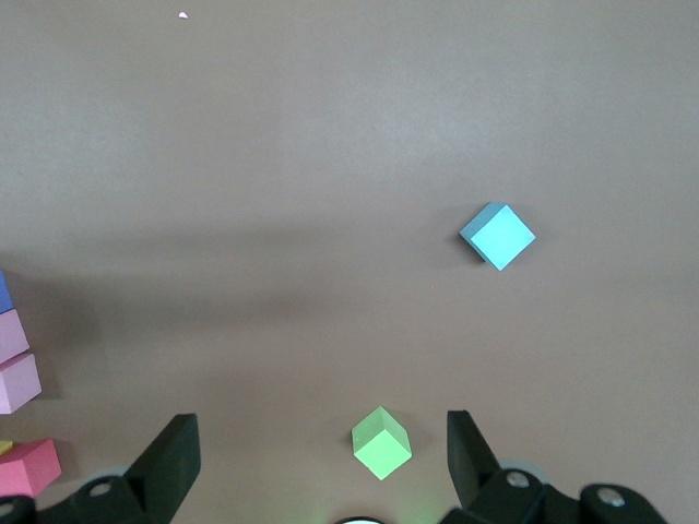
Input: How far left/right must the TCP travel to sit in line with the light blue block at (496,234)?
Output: I'd say 19.3 centimeters to the right.
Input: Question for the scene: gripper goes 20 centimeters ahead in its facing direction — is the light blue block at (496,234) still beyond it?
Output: yep
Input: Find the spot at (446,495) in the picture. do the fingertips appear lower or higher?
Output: In the picture, the fingertips appear higher than the spot at (446,495).
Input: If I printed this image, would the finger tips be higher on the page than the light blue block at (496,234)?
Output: Nope.
